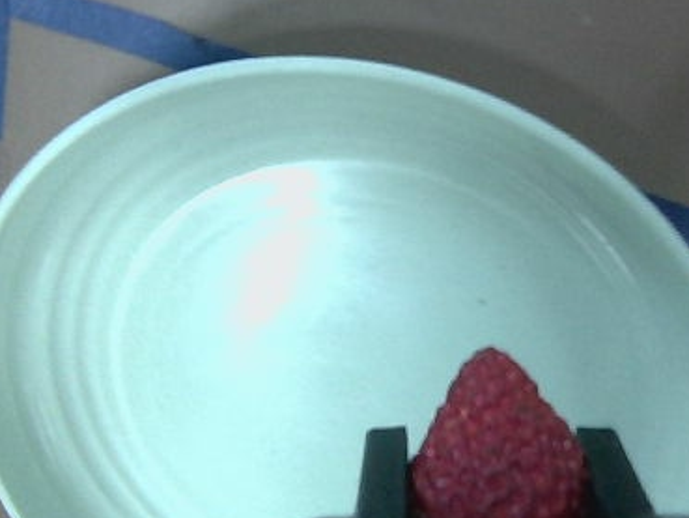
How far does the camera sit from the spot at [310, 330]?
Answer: 23 cm
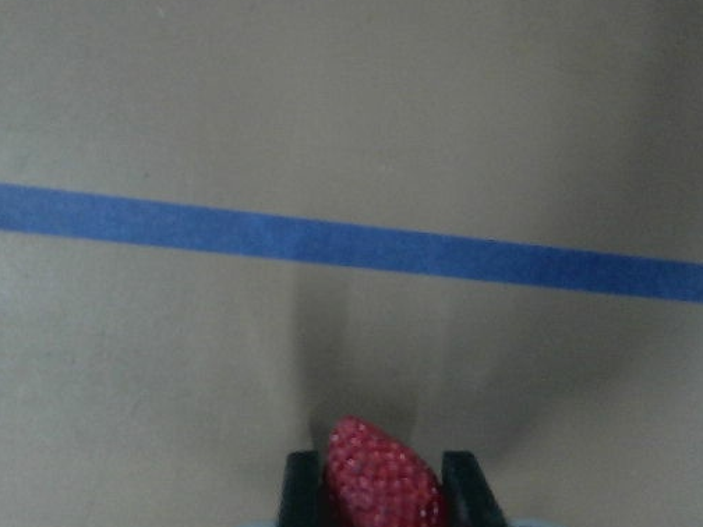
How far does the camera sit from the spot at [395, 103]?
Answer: 14 cm
